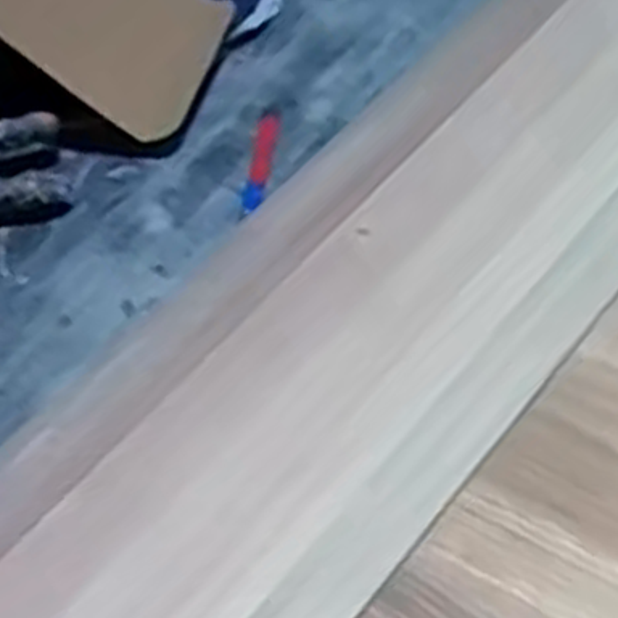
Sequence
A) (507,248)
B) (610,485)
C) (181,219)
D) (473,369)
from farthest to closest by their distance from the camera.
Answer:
(181,219)
(507,248)
(473,369)
(610,485)

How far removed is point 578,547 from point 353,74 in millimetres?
364

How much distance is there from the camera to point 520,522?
1.546 feet

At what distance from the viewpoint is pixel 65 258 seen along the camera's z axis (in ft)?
2.13

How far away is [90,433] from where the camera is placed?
52.1 cm

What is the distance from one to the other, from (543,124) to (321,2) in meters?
0.20

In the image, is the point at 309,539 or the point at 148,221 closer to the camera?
the point at 309,539

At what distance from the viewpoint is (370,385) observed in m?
0.54

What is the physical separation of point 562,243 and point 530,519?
0.17m

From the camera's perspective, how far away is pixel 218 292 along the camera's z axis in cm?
57.9

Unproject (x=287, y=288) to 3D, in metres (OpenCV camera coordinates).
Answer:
(-0.011, -0.010, 0.577)

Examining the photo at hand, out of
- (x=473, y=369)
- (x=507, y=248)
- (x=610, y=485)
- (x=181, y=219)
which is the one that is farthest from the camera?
(x=181, y=219)

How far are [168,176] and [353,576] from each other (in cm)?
29.9

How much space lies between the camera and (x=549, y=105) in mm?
646

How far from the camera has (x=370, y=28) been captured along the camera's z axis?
739 millimetres

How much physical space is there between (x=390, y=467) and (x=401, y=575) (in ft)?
0.19

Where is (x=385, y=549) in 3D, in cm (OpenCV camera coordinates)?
(3.2, 10.2, 46.8)

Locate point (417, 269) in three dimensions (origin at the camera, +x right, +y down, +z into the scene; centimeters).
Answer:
(5.6, -2.0, 58.1)

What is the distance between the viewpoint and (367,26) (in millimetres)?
740

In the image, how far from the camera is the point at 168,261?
639mm

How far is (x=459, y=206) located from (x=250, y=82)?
182 mm

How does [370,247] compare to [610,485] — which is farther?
[370,247]
